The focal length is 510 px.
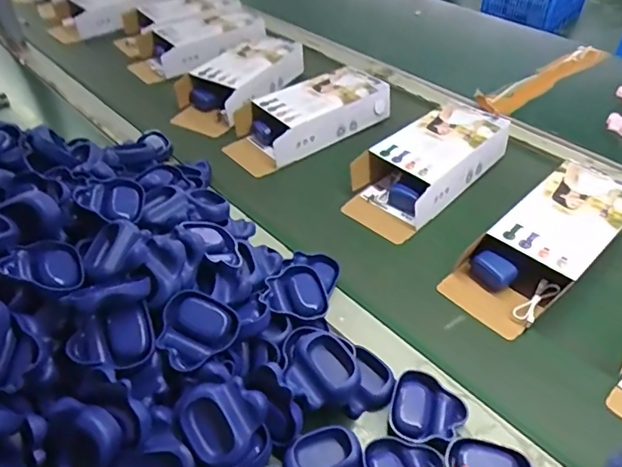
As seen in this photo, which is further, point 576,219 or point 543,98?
point 543,98

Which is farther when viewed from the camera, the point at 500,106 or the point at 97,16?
the point at 97,16

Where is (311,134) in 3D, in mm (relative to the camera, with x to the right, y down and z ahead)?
(1, -133, 679)

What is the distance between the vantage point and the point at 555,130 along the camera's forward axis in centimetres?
75.0

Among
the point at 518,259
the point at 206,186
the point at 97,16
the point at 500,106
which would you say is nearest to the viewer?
the point at 518,259

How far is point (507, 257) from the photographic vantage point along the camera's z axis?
1.742ft

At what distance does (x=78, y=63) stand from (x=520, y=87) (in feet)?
2.303

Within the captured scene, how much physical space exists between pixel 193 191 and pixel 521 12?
237.1 cm

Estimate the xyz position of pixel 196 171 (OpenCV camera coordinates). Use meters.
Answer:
(-0.141, -0.077, 0.625)

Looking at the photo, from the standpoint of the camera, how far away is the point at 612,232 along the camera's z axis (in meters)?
0.526

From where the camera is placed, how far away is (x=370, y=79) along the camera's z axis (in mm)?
748

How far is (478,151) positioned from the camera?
0.640 m

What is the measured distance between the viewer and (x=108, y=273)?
16.88 inches

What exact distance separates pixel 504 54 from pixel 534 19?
0.541 meters

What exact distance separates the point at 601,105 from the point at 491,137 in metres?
0.288

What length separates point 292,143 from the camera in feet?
2.184

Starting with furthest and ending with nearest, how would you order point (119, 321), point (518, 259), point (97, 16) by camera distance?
point (97, 16) → point (518, 259) → point (119, 321)

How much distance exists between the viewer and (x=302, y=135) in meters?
0.668

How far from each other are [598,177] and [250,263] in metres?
0.412

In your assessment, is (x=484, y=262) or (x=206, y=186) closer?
(x=484, y=262)

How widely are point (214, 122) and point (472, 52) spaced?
1.679 meters

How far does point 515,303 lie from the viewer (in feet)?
1.717

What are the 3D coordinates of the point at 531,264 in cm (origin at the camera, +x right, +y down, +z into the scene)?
(22.3, 3.2, 51.6)
